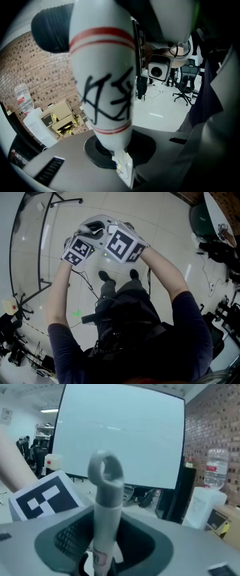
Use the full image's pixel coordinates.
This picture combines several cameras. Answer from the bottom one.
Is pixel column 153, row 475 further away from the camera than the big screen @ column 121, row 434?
Yep.
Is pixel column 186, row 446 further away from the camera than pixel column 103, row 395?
Yep.
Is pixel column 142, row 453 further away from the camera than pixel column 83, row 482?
Nope.
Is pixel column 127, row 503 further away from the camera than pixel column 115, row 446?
Yep.
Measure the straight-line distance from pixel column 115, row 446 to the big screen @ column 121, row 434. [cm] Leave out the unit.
10.5
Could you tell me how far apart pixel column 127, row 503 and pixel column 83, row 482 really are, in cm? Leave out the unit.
159.5
